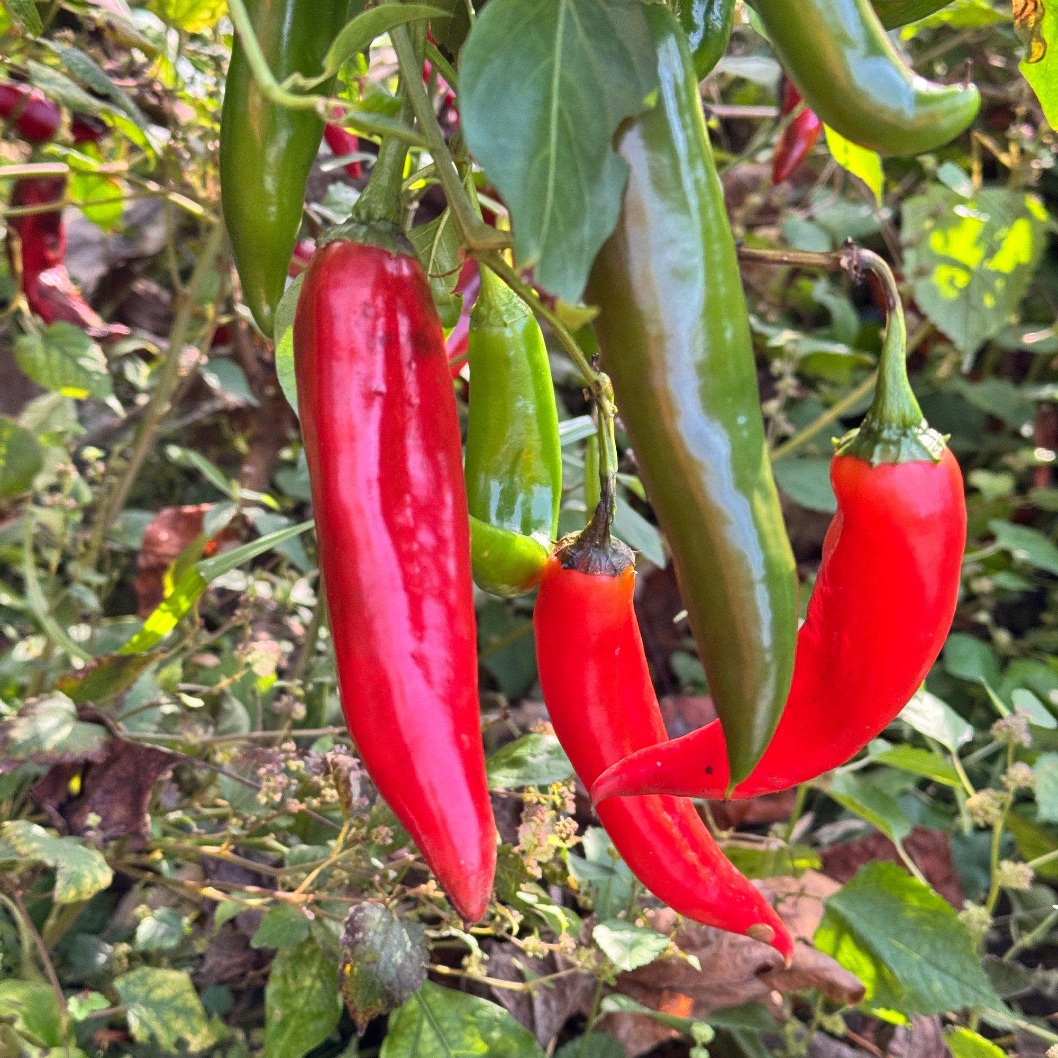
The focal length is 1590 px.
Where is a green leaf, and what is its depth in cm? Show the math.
Pixel: (200, 584)
Opposite edges: (117, 651), (310, 520)
Span in pixels = sqrt((310 - 117)^2 + (651 - 520)^2) = 233 px
Physical span: about 5.9 cm
Depth = focal length * physical span / span in pixels = 1590 * 5.9 / 233 = 40.3 cm
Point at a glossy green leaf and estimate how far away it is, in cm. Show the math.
Pixel: (903, 942)
Opposite edges: (838, 892), (986, 1006)
Span in pixels = sqrt((986 - 838)^2 + (1006 - 892)^2) = 187 px
Physical span: about 5.1 cm
Depth = focal length * physical span / span in pixels = 1590 * 5.1 / 187 = 43.4 cm
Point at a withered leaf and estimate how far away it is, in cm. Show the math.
Pixel: (380, 961)
Opposite edges: (362, 1030), (387, 908)
Span in pixels = sqrt((387 - 362)^2 + (1030 - 908)^2) = 125 px
Physical span: about 2.8 cm
Depth = focal length * physical span / span in pixels = 1590 * 2.8 / 125 = 35.6 cm
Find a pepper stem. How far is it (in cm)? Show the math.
Pixel: (893, 385)
Opposite edges: (829, 252), (914, 461)
Span in pixels = sqrt((914 - 829)^2 + (461 - 252)^2) = 226 px
Physical span: about 4.3 cm
Depth = focal length * physical span / span in pixels = 1590 * 4.3 / 226 = 30.3 cm
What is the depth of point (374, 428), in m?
0.270
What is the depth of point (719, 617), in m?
0.256
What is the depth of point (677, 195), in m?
0.249
